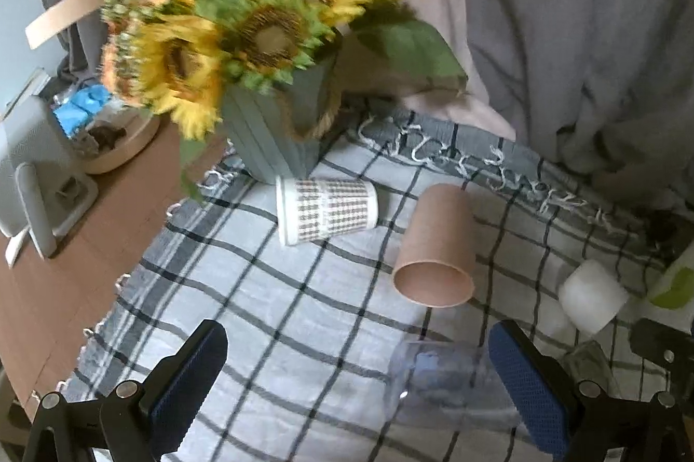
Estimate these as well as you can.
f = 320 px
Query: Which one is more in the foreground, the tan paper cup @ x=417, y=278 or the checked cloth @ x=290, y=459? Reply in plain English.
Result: Should be the checked cloth.
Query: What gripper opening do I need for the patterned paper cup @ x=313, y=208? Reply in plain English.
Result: It's about 2.1 inches across.
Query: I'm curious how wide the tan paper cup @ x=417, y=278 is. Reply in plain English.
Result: I'd say 2.5 inches.
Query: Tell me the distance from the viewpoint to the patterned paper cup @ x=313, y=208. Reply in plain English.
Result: 11.3 inches, roughly.
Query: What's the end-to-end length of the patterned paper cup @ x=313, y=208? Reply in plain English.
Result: Approximately 3.8 inches.
